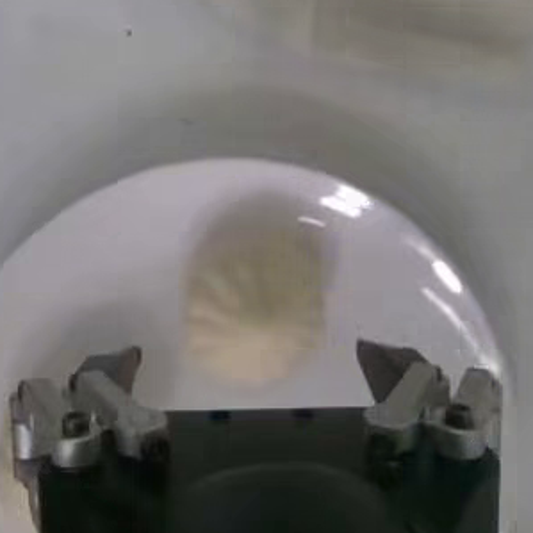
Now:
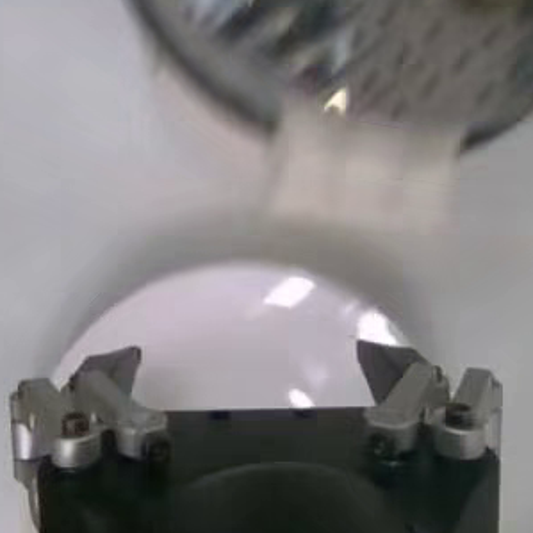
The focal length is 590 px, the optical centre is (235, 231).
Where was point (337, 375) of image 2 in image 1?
[358, 303]
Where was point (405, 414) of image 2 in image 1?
on the gripper
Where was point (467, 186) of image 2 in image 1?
[532, 68]
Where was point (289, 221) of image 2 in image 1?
[302, 100]
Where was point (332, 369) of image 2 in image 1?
[351, 296]
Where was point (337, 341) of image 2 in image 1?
[360, 258]
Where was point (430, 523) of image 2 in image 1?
on the gripper
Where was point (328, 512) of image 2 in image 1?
on the gripper
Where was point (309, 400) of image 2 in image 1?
[319, 335]
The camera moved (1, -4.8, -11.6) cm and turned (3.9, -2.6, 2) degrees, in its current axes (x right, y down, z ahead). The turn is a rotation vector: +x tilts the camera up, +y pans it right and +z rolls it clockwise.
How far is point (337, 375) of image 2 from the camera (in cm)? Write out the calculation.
In image 1: (358, 303)
Lens distortion: small
With the camera's turn undone = (358, 303) rotated by (-3.9, 2.6, -2) degrees = (391, 340)
Parallax in x = 391 - 337 = 54 px
Pixels from centre = 391 - 235 = 156 px
Depth = (focal length * move right - pixels from centre * move ahead) / parallax = (590 * 1 - 156 * (-11.6)) / 54 = (590 - (-1809.6)) / 54 = 2399.6 / 54 = 44.4 cm
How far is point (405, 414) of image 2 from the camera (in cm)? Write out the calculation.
In image 1: it moves with the camera, so can't triangulate
Estimated depth: about 15.8 cm
